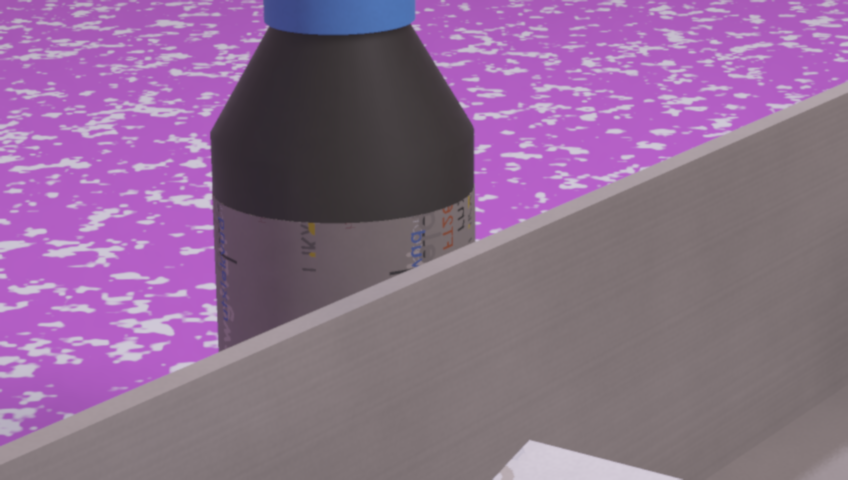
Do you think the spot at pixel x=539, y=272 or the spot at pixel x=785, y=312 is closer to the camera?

The spot at pixel x=539, y=272 is closer.

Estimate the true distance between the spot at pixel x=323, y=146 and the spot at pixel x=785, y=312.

About 12.4 centimeters.

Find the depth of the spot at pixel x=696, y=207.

About 45.1 centimeters from the camera.

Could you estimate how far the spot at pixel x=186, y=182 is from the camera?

71.4 centimeters.

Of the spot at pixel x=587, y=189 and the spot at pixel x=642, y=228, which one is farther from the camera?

That would be the spot at pixel x=587, y=189.

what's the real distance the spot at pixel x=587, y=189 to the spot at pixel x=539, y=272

Somewhere around 29.7 centimeters.

